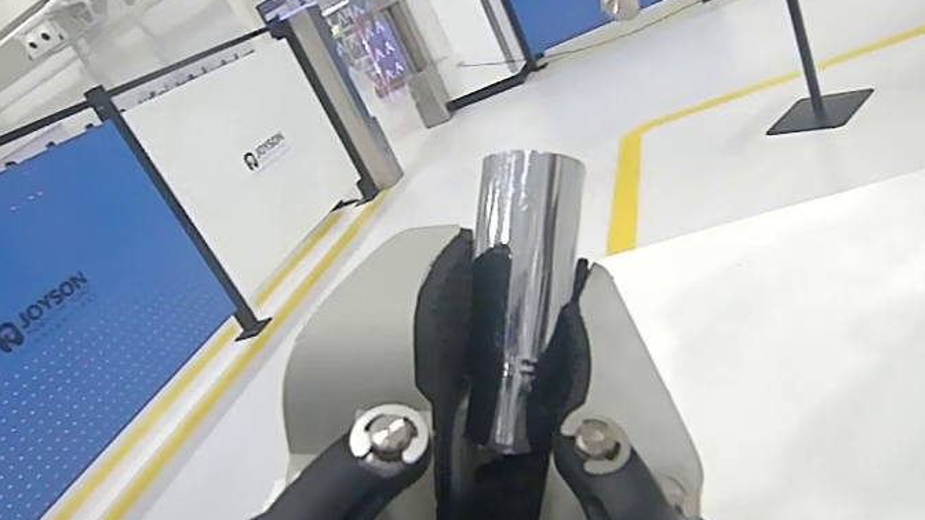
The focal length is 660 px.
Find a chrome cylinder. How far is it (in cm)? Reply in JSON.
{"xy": [528, 207], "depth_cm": 11.2}
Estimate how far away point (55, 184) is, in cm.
230.2
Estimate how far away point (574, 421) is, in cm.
9.1
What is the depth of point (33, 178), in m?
2.238
